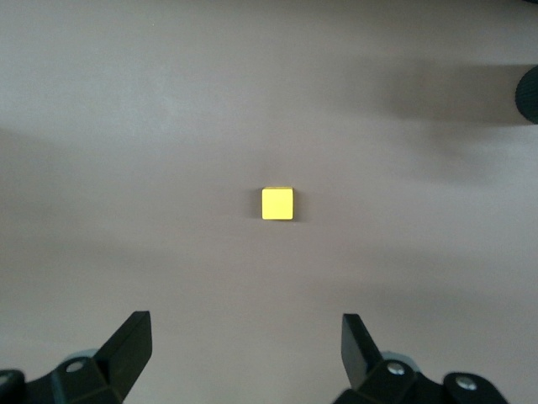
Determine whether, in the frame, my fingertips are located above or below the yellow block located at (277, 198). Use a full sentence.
The fingertips appear below the yellow block located at (277, 198) in the frame.

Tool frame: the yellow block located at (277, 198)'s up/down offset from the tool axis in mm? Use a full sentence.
The up/down move of the end effector in its own frame that lines it up with the yellow block located at (277, 198) is 25 millimetres up.

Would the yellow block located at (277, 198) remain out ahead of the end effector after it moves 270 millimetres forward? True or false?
true

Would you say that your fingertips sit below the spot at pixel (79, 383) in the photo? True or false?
False.

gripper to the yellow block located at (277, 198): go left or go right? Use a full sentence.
Horizontally, the yellow block located at (277, 198) is offset from the gripper to the right.

